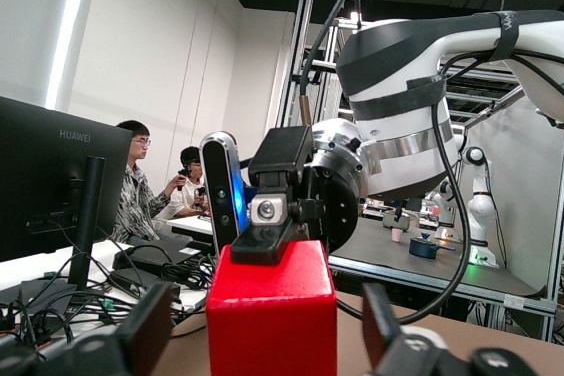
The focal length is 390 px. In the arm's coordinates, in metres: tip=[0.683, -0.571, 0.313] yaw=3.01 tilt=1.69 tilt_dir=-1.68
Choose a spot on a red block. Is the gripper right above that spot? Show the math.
Red block: pixel (271, 315)
Where the gripper would land: (266, 296)
Offset right in the image ≈ 0.003 m
Offset up in the image ≈ -0.021 m
Image right, in the arm's axes = (cos(yaw), sin(yaw)) = (cos(3.01), sin(3.01)) = (-0.991, 0.131)
Image up, in the arm's axes = (-sin(yaw), cos(yaw)) = (-0.131, -0.991)
Move = offset right × image right + offset up × image up = 0.003 × (-0.991, 0.131) + (-0.021) × (-0.131, -0.991) = (0.000, 0.021) m
New position = tip + move = (0.683, -0.571) + (0.000, 0.021) = (0.683, -0.550) m
Length of the move = √(0.000² + 0.021²) = 0.021 m
Lined up (within 0.02 m)? 0.021 ≥ 0.02, so no
